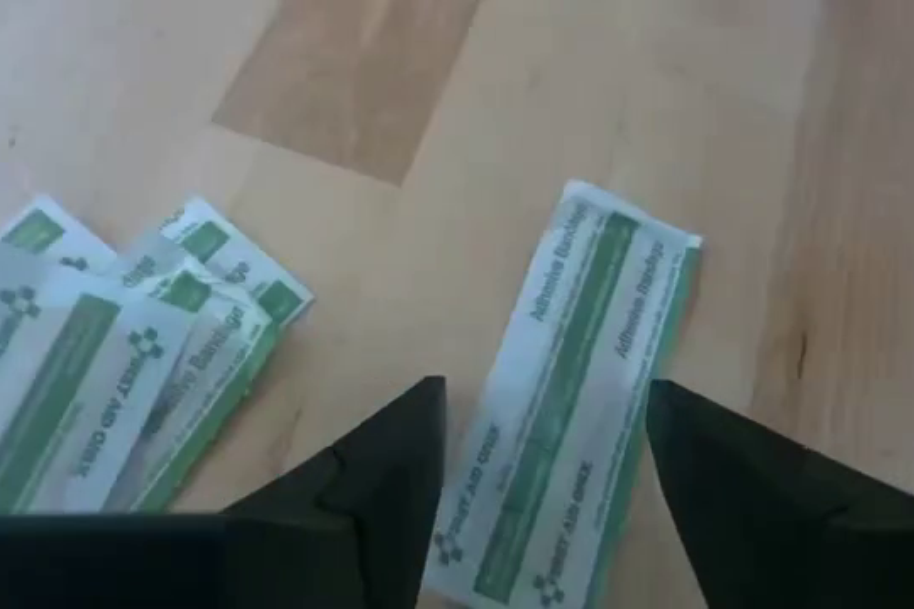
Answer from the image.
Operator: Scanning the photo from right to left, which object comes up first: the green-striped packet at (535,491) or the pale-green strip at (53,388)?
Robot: the green-striped packet
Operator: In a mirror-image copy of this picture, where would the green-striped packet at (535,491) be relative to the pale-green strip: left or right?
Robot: left
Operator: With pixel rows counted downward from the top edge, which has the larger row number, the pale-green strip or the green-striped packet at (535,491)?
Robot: the green-striped packet
